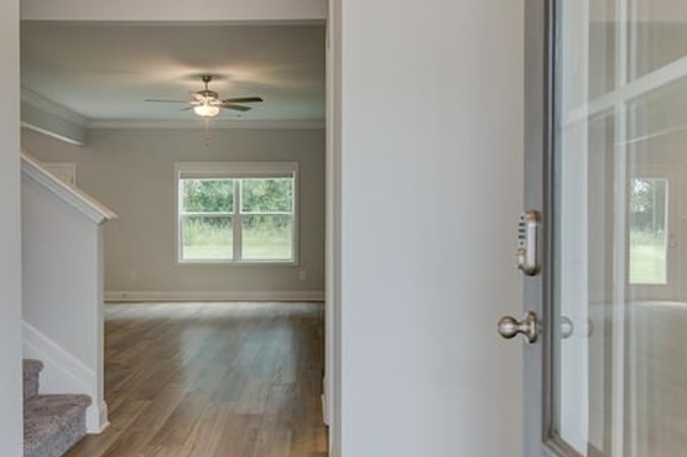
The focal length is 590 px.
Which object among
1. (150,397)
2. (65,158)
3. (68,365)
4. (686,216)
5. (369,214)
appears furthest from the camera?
(65,158)

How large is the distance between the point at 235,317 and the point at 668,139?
6.53 m

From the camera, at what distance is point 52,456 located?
257 centimetres

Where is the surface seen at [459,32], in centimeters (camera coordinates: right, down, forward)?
(34, -57, 177)

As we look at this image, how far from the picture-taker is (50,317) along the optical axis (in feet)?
9.82

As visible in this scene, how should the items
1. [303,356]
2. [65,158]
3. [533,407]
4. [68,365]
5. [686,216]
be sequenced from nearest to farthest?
1. [686,216]
2. [533,407]
3. [68,365]
4. [303,356]
5. [65,158]

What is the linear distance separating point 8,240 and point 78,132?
21.5 feet

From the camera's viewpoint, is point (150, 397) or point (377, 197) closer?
point (377, 197)

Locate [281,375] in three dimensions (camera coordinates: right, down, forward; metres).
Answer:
(-0.44, 1.06, 4.18)

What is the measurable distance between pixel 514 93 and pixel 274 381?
2.85 m

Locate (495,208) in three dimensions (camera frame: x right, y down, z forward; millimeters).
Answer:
(451, -58, 1776)

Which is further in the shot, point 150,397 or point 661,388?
point 150,397

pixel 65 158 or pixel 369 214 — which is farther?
pixel 65 158

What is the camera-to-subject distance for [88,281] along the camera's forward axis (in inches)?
118

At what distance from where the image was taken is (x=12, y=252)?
6.98ft

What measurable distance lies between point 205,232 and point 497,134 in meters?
7.21

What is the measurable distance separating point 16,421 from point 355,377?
4.46 ft

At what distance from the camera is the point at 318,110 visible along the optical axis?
774cm

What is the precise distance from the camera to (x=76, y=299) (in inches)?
118

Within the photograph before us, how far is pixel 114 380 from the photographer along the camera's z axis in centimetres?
401

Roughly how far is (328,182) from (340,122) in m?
1.40

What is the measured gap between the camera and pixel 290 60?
5394mm

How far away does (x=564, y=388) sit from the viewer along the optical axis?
37.9 inches
